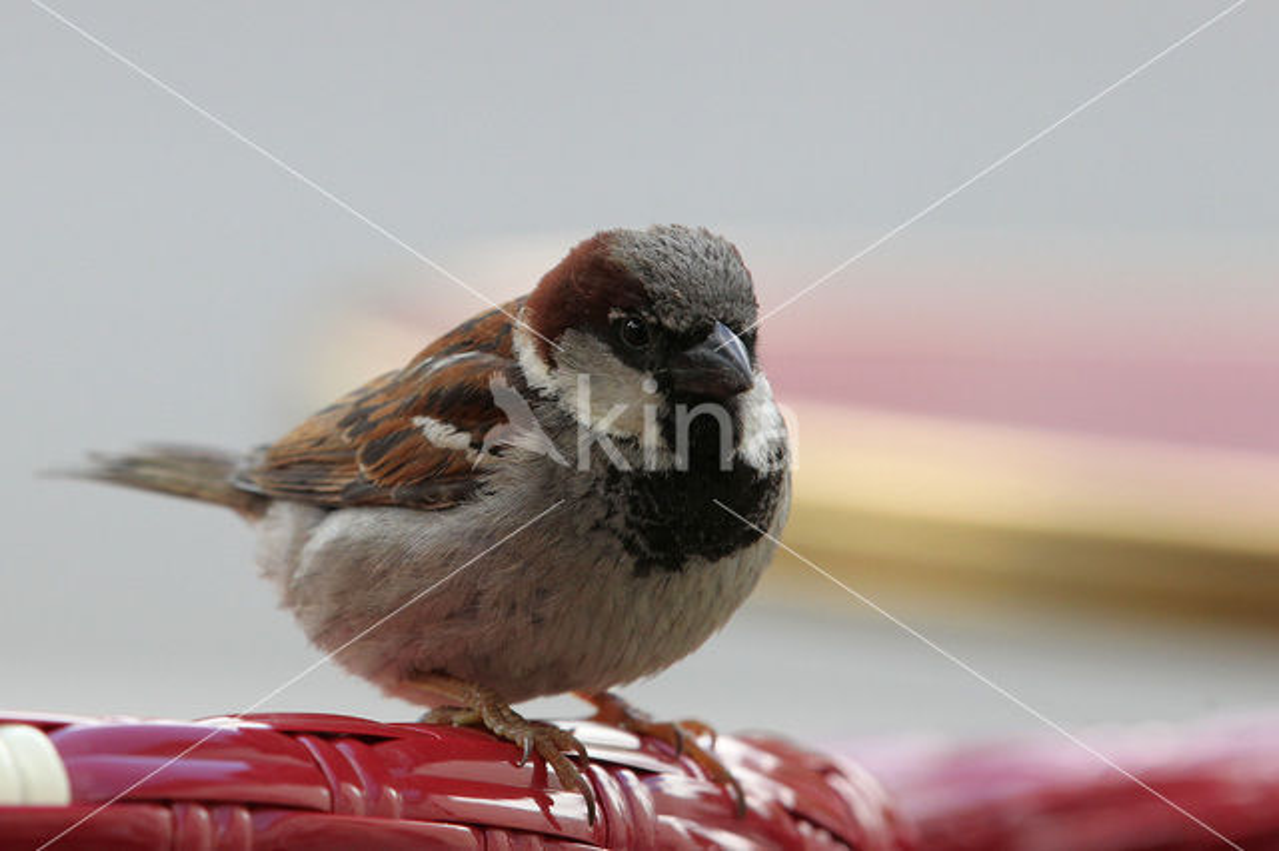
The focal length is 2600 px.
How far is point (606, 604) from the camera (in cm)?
42.5
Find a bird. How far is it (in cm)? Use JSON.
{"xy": [532, 494], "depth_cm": 43.5}
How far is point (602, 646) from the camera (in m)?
0.426
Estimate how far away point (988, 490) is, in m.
0.586
